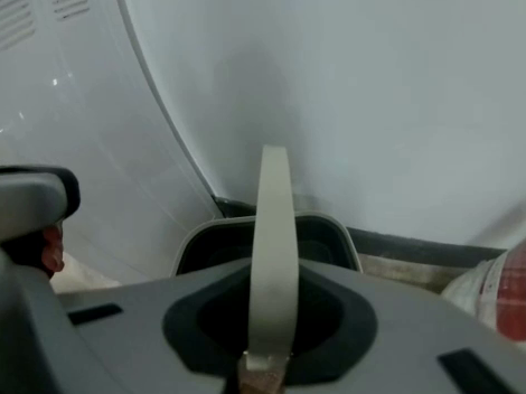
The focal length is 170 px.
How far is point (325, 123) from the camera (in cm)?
19.2
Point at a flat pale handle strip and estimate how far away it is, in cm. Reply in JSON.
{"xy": [273, 249], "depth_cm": 9.4}
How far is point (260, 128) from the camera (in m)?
0.235
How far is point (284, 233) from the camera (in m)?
0.099
